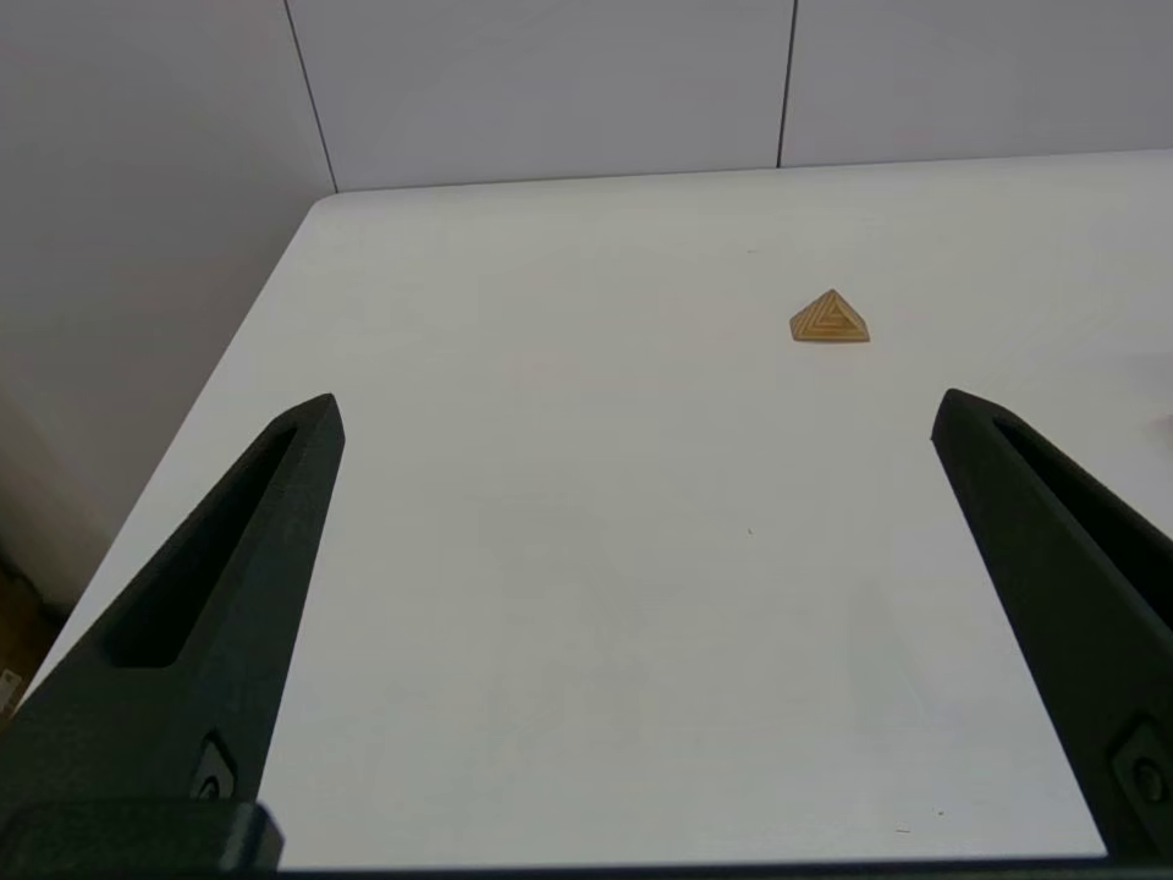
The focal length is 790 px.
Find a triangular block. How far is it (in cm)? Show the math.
Location: (827, 322)
Edge pixels: (794, 315), (859, 315)
Span in the image = 859 - 794 = 65 px
Physical span ≈ 4.0 cm
Depth = focal length · physical span / span in the image = 790 · 4.0 / 65 = 48.6 cm
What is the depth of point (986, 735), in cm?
29.9
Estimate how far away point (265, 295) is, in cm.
57.2
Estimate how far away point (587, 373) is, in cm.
48.3
